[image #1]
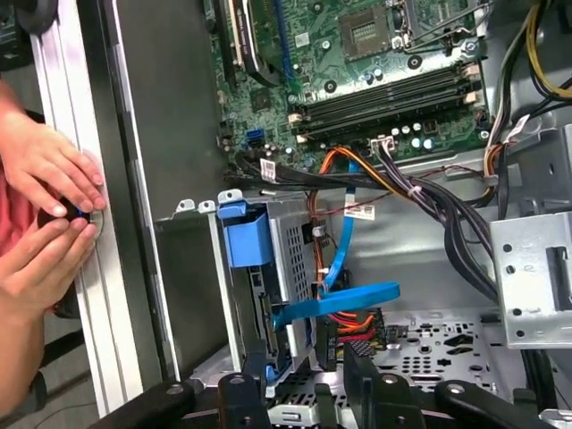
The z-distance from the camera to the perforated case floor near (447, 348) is 26.9 cm.
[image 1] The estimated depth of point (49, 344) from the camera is 83.3 cm.
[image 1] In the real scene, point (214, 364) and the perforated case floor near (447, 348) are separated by 17.6 cm, point to point.
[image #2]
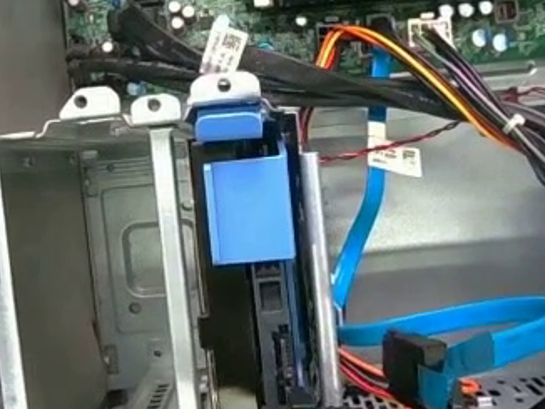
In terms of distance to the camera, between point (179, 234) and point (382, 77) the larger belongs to point (382, 77).
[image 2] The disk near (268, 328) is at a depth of 17.5 cm.
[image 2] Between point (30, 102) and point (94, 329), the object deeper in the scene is point (94, 329).
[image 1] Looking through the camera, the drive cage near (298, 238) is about 26.1 cm away.
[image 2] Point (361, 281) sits 33.0 cm from the camera.
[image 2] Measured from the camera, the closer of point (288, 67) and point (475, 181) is point (288, 67).
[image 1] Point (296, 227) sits 25.8 cm from the camera.
